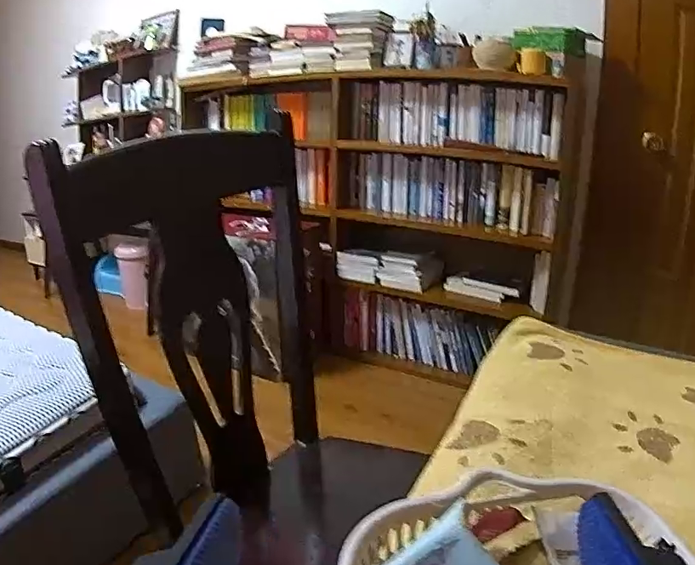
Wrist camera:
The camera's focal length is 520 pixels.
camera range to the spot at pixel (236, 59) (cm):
195.9
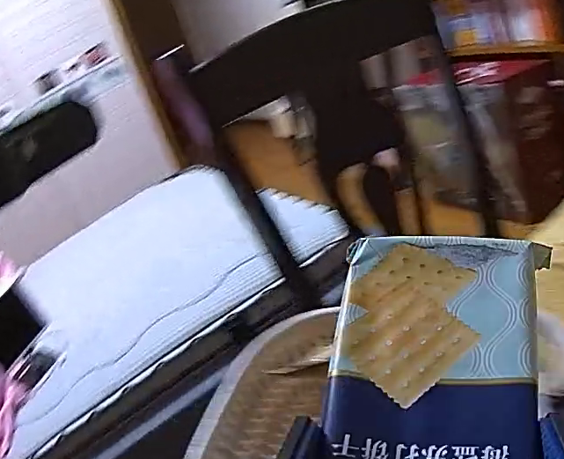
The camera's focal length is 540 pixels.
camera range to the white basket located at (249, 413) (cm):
25.3
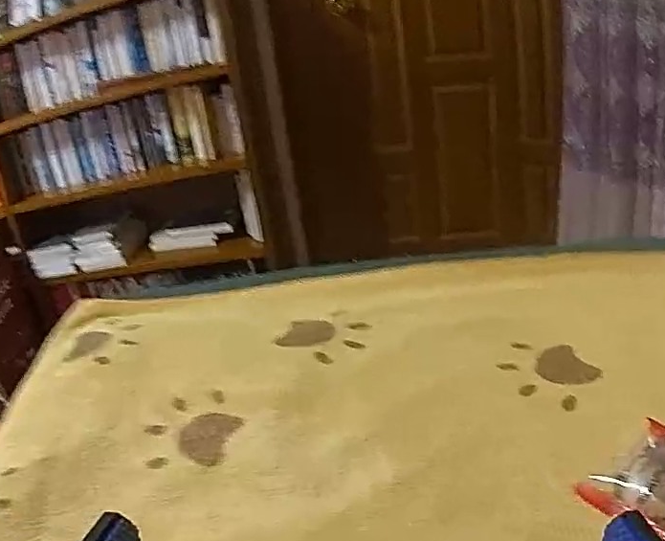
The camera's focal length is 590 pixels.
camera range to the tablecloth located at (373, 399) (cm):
34.5
